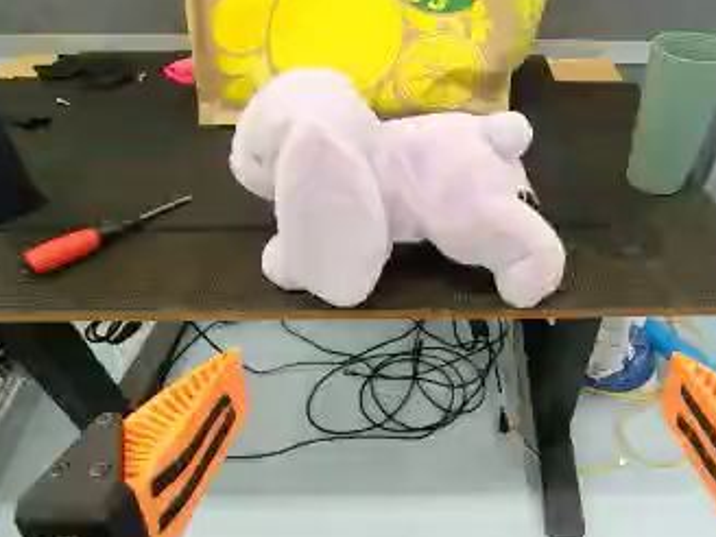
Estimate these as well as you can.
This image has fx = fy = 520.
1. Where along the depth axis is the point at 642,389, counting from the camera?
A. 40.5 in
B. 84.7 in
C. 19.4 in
A
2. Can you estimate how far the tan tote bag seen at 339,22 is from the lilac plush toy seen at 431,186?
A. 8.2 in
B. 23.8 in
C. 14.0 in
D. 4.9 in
C
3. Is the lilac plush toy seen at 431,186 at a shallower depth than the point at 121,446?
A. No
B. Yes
A
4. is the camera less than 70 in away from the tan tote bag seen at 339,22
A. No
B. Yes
B
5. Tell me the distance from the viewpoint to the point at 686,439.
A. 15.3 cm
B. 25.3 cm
A
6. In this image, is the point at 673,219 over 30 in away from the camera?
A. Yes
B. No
B
